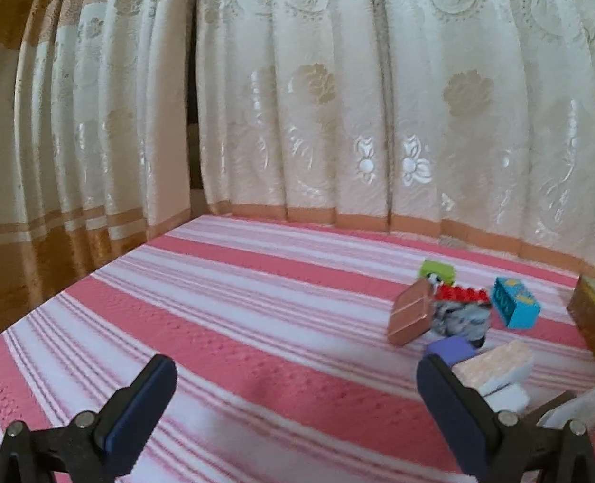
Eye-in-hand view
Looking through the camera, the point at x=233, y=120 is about 50.8cm away.
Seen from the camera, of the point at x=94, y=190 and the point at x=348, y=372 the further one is the point at x=94, y=190.
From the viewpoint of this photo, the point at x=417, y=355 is 22.2cm away.
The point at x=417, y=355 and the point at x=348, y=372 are 6.7cm apart.
